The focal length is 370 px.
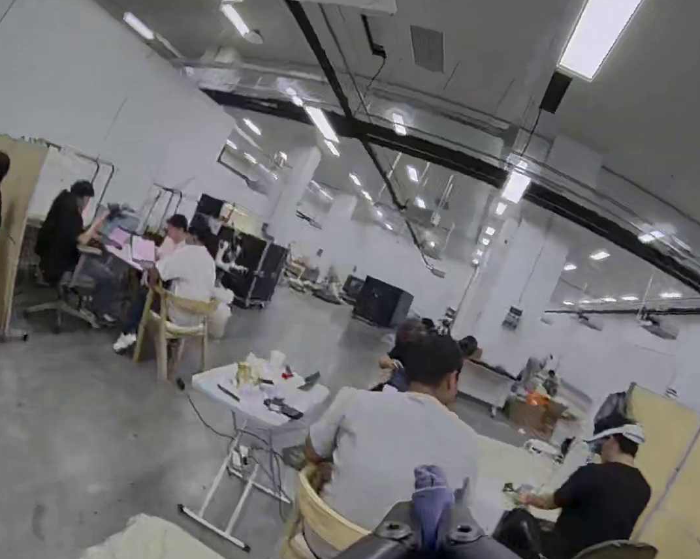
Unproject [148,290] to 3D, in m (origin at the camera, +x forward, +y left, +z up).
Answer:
(2.915, 1.710, -0.031)

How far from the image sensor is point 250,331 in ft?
17.16

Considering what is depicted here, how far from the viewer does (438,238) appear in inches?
299.35

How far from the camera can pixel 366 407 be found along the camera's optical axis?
3.331ft

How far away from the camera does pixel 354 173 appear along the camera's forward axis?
26.257ft

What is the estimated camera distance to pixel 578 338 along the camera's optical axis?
6113 millimetres

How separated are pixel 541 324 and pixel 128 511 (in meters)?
6.35

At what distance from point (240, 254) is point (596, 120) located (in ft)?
20.91

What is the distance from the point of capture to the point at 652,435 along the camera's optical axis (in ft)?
6.07

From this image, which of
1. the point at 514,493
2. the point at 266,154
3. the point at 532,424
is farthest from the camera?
the point at 266,154

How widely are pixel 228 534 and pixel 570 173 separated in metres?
6.89

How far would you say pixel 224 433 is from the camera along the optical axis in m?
2.35

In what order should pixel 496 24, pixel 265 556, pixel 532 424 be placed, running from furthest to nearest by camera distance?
pixel 532 424 → pixel 496 24 → pixel 265 556

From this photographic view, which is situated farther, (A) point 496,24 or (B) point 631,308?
(B) point 631,308

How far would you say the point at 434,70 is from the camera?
19.581 feet

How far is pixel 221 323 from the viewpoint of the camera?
439.0 cm

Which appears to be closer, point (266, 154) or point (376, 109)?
point (376, 109)

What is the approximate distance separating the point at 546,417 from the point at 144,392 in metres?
5.79

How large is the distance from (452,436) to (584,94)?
583.1 cm

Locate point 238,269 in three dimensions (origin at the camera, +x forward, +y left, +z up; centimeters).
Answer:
(621.9, 188.8, 21.4)

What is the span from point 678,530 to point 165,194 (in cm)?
639.7

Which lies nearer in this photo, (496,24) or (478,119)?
(496,24)

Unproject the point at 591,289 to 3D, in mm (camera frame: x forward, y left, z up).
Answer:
(6662, -5002, -54)
